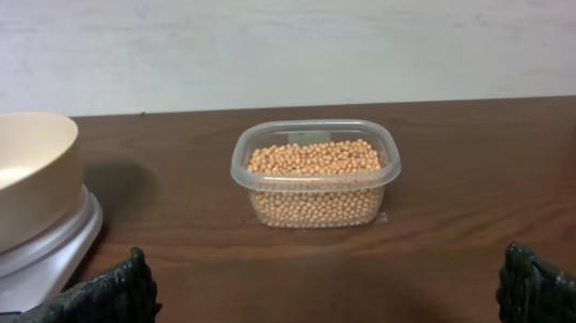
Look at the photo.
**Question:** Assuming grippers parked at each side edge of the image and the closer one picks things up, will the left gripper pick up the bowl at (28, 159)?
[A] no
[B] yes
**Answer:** B

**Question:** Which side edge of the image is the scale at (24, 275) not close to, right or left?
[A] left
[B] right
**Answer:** B

